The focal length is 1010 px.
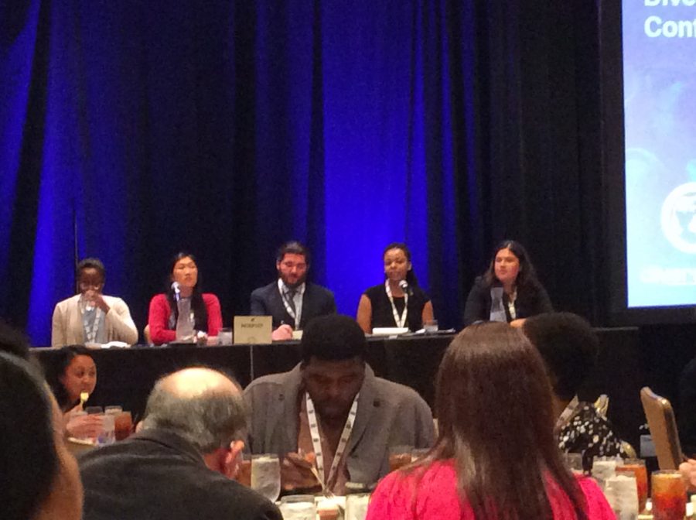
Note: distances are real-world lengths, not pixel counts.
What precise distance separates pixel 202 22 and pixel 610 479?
675 cm

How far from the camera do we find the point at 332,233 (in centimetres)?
877

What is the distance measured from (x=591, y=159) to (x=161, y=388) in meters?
6.61

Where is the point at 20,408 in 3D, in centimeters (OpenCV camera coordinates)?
(-28, 13, 86)

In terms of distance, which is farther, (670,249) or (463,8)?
(463,8)

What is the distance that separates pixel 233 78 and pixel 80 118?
1.31 metres

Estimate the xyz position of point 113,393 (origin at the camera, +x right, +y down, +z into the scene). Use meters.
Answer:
(-1.36, 0.78, 5.88)

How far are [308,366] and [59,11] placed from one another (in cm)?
605

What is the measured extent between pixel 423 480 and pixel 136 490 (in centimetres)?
54

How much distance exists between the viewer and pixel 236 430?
7.07 ft

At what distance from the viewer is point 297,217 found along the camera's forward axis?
8.70 m

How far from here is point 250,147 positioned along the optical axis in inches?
340

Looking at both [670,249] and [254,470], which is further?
[670,249]

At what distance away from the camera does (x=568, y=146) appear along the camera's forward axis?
27.0 feet

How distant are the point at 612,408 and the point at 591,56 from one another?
310cm

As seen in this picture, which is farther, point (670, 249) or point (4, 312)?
point (4, 312)

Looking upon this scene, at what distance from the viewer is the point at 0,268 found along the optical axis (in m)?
8.20

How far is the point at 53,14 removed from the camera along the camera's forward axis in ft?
27.1

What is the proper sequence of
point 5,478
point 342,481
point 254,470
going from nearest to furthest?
point 5,478
point 254,470
point 342,481

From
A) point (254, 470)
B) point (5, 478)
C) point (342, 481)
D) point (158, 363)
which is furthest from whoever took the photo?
point (158, 363)

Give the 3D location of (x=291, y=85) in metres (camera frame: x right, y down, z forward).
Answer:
(-0.48, -1.49, 8.62)

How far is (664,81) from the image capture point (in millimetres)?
6949

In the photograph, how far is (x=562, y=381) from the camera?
3.02 meters
